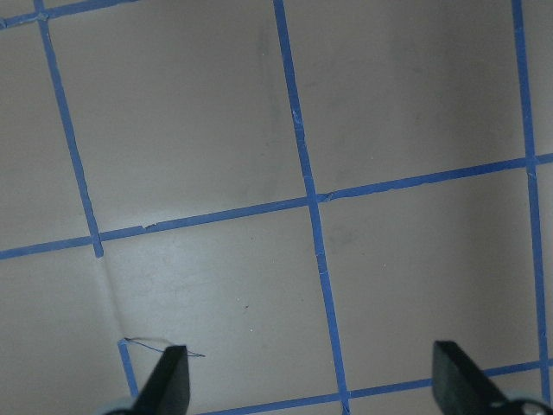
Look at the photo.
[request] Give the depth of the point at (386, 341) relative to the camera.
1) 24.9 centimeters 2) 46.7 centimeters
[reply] 2
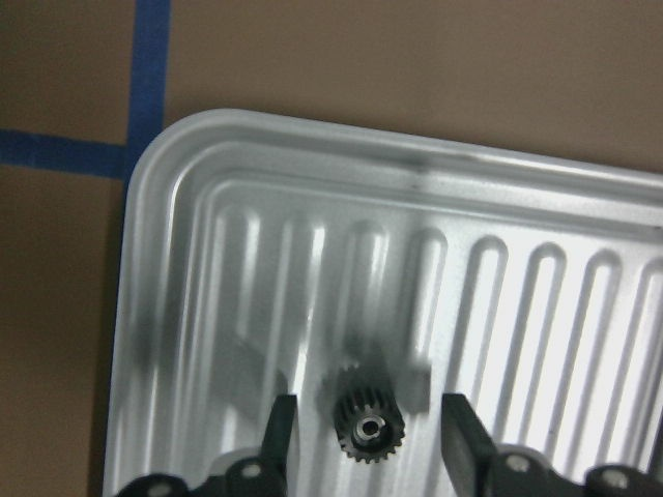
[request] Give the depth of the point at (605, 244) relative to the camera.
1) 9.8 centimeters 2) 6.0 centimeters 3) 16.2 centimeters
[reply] 3
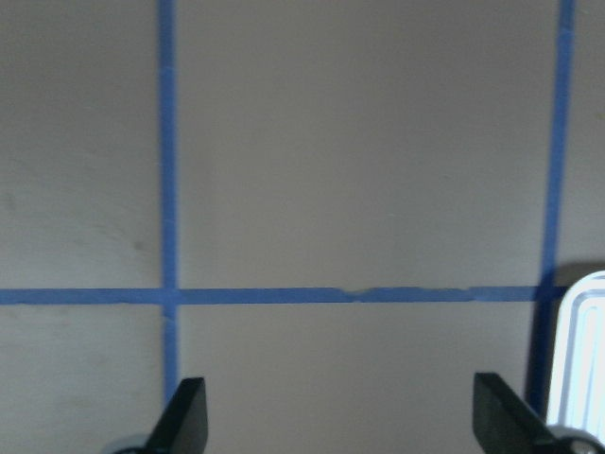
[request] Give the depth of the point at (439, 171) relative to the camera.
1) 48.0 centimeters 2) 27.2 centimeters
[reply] 2
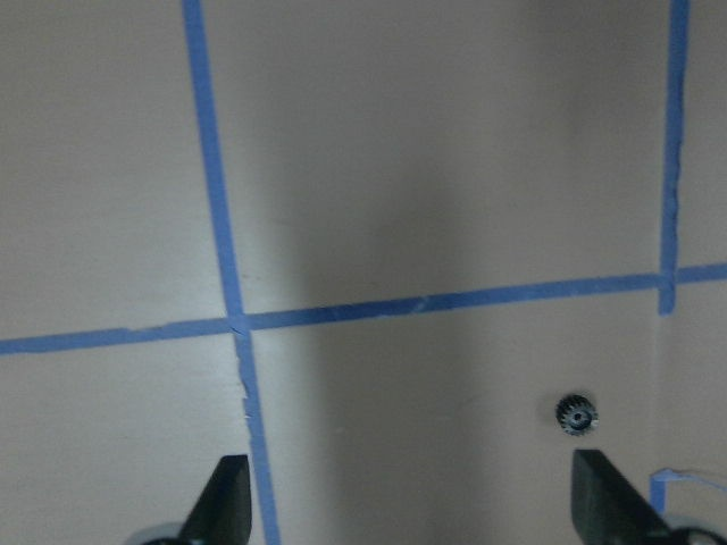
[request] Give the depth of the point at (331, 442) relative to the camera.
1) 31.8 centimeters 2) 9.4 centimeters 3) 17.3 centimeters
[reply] 1
